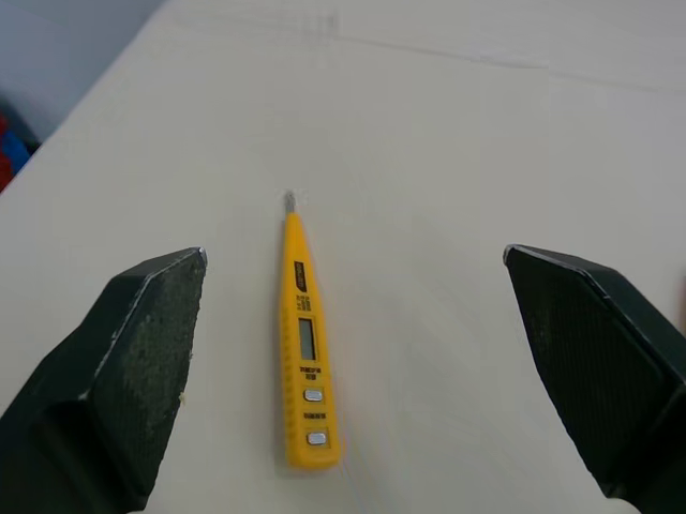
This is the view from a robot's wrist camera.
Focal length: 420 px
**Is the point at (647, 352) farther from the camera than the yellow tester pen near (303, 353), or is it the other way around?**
yellow tester pen near (303, 353)

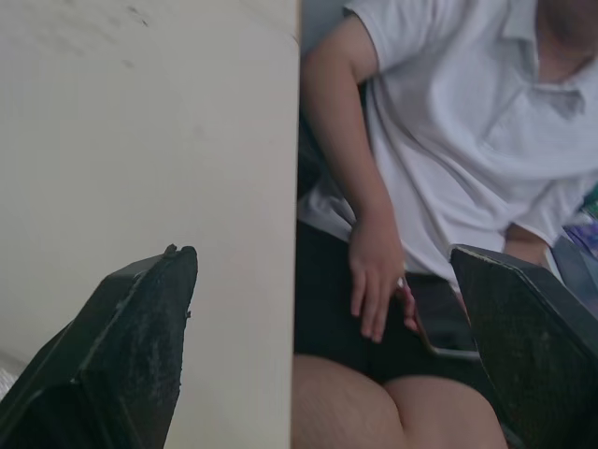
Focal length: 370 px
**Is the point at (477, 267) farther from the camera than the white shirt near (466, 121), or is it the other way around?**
white shirt near (466, 121)

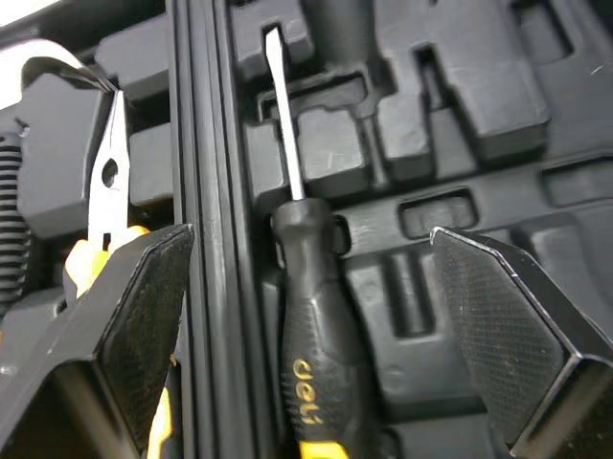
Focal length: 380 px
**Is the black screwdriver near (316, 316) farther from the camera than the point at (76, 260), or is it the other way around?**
point at (76, 260)

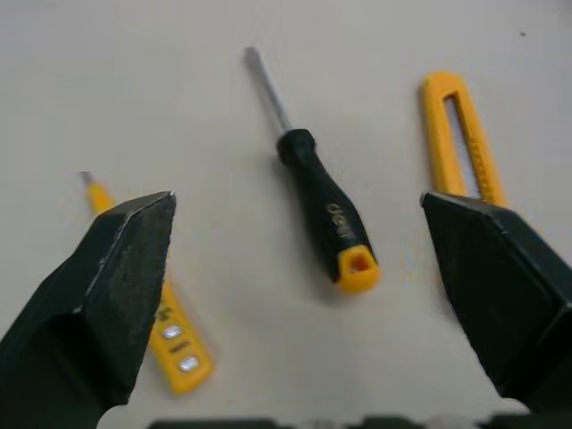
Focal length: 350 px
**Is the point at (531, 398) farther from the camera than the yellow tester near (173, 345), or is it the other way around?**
yellow tester near (173, 345)

